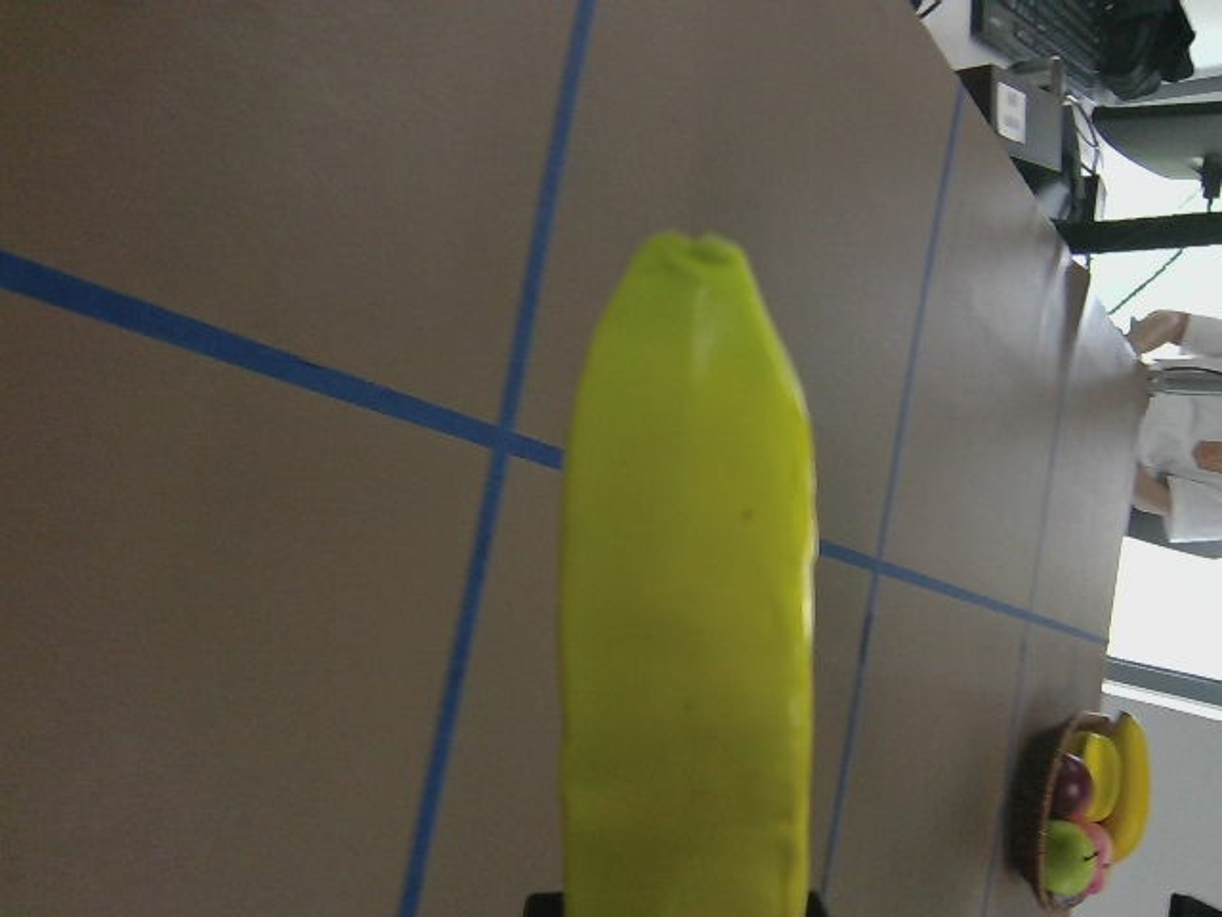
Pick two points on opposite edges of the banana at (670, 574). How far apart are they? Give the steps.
Real span ≈ 3.0 cm
Endpoints: (562, 574), (810, 576)
Span in pixels = √((810 - 562)² + (576 - 574)²) = 248 px
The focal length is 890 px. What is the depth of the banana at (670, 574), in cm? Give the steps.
Depth = focal length · real span / span in pixels = 890 · 3.0 / 248 = 10.8 cm
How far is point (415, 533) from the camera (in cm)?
34.7
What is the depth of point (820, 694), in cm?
58.7
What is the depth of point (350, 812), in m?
0.338
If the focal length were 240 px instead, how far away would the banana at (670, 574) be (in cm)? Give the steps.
Depth = focal length · real span / span in pixels = 240 · 3.0 / 248 = 2.9 cm
